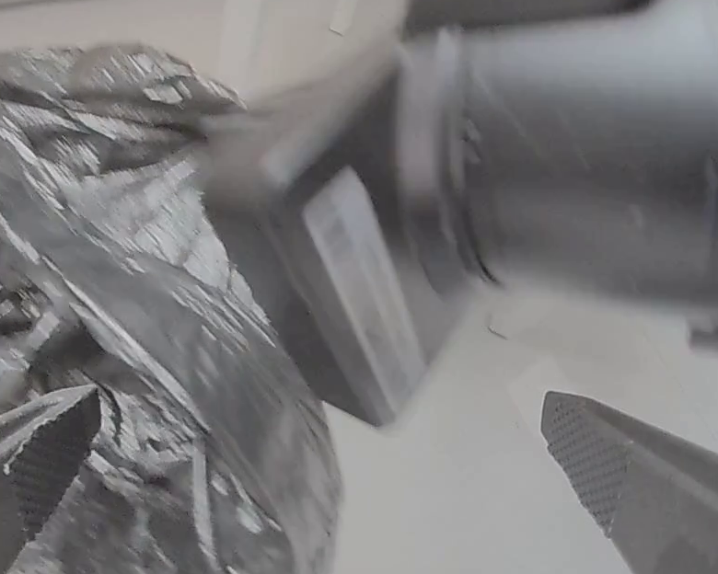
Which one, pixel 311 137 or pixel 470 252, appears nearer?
pixel 311 137

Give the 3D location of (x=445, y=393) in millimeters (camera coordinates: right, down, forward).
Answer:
(81, 102, 460)

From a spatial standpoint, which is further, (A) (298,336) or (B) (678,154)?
(A) (298,336)

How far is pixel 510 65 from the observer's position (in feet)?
0.185

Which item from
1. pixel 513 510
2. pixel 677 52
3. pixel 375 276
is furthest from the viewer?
pixel 513 510

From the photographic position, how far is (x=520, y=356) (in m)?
0.507

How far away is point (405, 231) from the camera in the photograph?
68 mm

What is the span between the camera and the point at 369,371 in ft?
0.239

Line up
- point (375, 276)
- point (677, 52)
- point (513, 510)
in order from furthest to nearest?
point (513, 510) → point (375, 276) → point (677, 52)

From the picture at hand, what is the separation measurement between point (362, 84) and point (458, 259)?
0.103 ft

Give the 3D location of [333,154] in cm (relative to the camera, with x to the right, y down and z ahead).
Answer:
(-0.3, -1.6, 5.5)

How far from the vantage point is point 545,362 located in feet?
1.689

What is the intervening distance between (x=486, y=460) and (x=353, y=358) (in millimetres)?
419

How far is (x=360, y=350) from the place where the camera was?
69mm

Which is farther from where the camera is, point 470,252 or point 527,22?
point 470,252

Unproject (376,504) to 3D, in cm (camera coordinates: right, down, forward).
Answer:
(1.6, 18.0, 39.1)

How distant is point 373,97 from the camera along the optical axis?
58 millimetres

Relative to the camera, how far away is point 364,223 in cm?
6.2

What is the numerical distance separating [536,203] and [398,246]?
2.0cm

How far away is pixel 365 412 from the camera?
82 millimetres

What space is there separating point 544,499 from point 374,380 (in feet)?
1.476

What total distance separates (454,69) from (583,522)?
0.511m

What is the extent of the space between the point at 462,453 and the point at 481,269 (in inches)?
15.68
